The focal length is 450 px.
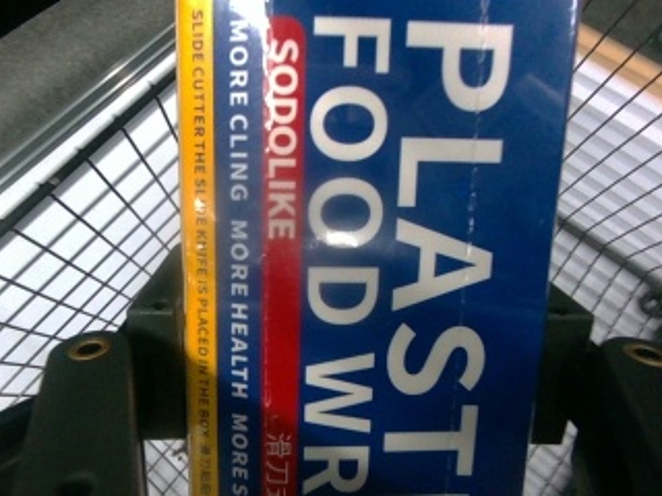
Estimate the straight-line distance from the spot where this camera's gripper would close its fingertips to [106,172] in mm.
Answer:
217

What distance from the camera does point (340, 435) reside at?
63mm

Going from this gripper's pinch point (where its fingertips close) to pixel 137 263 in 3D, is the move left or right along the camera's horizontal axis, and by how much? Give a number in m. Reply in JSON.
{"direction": "left", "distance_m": 0.113}

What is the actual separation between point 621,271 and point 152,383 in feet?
0.918

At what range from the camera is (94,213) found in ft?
0.859

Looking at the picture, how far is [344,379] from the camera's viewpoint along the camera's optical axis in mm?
62

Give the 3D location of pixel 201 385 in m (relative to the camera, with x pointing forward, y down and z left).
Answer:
(0.062, 0.019, 0.018)

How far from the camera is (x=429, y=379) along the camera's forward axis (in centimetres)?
6.3

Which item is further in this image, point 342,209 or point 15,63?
point 15,63

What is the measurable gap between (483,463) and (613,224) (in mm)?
253

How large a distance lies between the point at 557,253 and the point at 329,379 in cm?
24.9

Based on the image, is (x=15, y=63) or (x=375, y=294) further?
(x=15, y=63)

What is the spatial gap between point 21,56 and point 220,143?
133.8 centimetres

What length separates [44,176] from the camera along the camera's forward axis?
267 mm

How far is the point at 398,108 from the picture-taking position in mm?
57

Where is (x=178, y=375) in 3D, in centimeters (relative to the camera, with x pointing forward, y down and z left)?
(6.6, 1.9, 2.3)

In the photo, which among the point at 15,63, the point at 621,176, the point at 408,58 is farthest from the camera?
the point at 15,63

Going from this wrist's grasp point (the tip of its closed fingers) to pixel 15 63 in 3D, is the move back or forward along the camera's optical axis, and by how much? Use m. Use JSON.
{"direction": "forward", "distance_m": 0.935}

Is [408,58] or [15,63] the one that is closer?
[408,58]

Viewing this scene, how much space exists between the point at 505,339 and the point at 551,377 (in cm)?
1.7

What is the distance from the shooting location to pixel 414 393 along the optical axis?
0.063 metres

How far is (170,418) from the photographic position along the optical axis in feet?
0.219

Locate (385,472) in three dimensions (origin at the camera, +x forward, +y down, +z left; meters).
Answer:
(0.065, 0.032, -0.008)

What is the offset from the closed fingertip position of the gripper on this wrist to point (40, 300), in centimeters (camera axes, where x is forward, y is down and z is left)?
(13.3, 2.4, 16.7)

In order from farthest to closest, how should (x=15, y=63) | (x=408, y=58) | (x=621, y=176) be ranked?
(x=15, y=63)
(x=621, y=176)
(x=408, y=58)

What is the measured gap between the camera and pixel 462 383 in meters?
0.064
